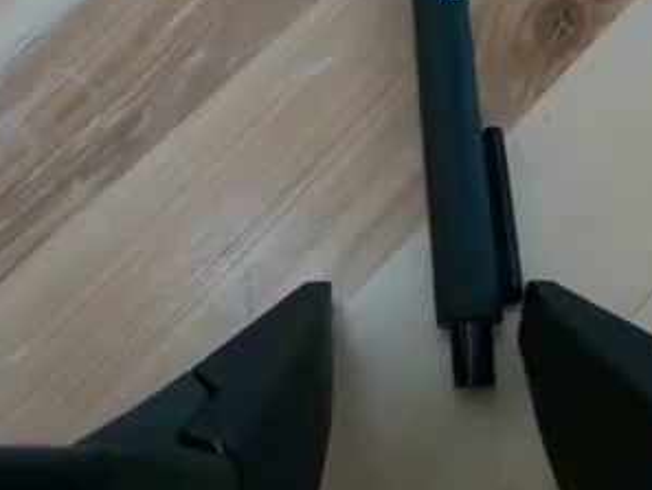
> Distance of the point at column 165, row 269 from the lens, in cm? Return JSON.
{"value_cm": 11.9}
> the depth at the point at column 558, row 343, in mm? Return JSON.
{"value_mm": 90}
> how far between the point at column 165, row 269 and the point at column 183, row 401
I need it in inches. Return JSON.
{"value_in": 2.1}
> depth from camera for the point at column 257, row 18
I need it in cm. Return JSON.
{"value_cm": 13.1}
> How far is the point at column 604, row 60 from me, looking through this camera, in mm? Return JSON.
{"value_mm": 122}
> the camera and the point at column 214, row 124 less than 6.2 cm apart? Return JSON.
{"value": false}
